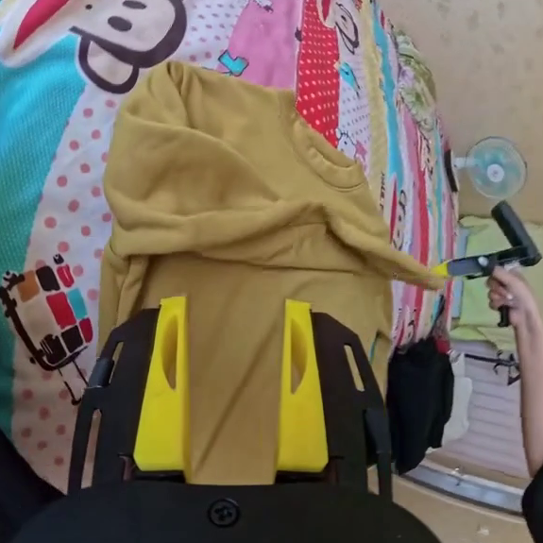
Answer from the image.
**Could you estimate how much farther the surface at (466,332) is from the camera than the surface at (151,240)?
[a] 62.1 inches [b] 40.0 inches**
a

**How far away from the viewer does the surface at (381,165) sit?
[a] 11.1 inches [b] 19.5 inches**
b

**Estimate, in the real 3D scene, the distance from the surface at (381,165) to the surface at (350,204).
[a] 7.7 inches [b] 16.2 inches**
a

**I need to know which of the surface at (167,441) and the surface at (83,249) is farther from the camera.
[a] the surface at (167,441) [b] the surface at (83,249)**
b

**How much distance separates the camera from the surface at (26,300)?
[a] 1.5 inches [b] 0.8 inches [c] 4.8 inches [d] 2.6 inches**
c

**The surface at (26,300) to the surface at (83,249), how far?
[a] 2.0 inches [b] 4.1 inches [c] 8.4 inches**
a

